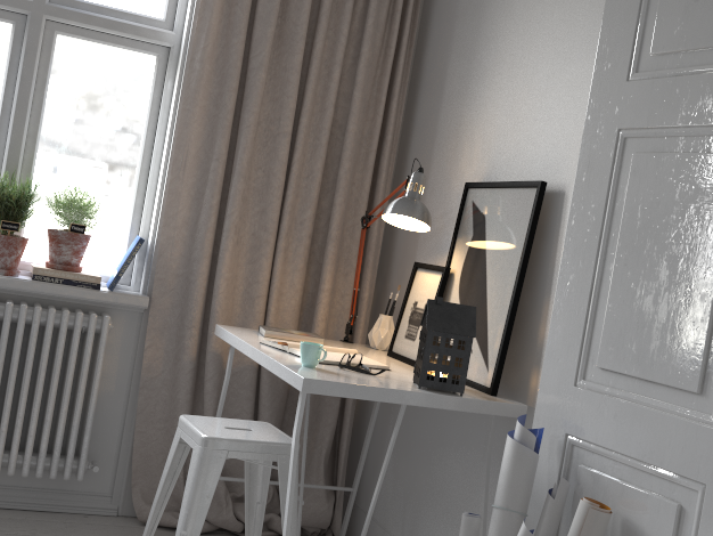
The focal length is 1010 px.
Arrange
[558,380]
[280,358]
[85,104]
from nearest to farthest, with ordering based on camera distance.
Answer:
[558,380] < [280,358] < [85,104]

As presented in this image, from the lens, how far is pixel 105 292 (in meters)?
3.60

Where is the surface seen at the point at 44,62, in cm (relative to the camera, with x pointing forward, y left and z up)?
(365, 113, 75)

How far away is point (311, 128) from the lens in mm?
3810

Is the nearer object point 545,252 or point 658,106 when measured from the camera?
point 658,106

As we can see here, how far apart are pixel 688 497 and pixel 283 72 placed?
2.28 m

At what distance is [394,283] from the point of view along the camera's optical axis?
3.86 metres

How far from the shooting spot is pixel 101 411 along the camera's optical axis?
3719 mm

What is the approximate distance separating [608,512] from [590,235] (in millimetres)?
638

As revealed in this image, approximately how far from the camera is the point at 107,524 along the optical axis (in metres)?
3.62

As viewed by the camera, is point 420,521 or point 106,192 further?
point 106,192

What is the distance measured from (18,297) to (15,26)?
0.97 meters

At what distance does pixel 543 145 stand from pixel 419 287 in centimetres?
70

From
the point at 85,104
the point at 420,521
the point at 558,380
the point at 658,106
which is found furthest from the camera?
the point at 85,104

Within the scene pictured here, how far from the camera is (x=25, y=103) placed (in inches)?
142

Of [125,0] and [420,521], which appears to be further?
[125,0]

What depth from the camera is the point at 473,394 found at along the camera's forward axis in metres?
2.78

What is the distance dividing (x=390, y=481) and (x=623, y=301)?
159 centimetres

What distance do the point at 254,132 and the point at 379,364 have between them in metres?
1.11

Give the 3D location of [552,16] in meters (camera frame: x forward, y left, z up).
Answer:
(3.01, -0.59, 0.75)

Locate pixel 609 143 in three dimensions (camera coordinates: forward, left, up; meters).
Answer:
(2.37, -0.59, 0.29)

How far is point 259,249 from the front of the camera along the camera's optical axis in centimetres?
373

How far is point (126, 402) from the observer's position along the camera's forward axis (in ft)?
12.3
